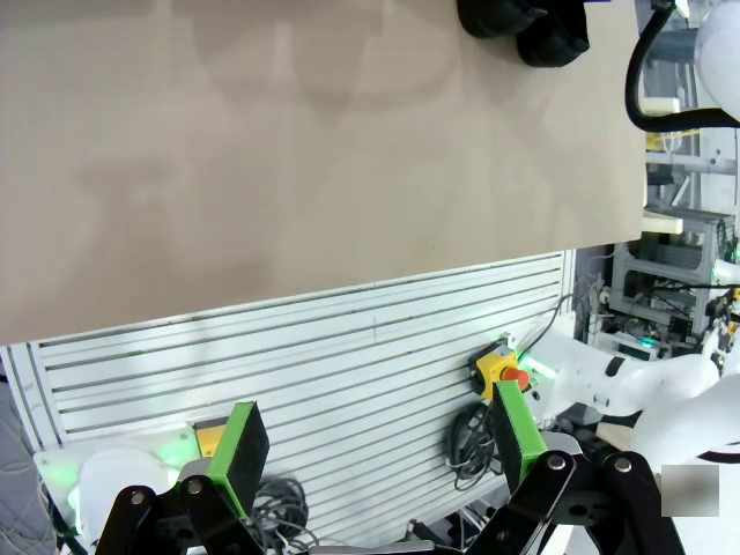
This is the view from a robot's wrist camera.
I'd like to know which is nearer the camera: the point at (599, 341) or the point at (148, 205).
That would be the point at (148, 205).
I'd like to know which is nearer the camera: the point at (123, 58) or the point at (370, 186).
That would be the point at (123, 58).
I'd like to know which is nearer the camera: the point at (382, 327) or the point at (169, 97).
That would be the point at (169, 97).
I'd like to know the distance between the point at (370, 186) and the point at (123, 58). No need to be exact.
About 27 cm, straight-line.
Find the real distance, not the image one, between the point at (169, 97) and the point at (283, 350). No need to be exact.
Best guess: 37 cm.
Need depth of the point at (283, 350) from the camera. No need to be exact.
Somewhere near 57 cm.
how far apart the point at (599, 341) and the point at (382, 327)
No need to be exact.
Looks like 235 cm.
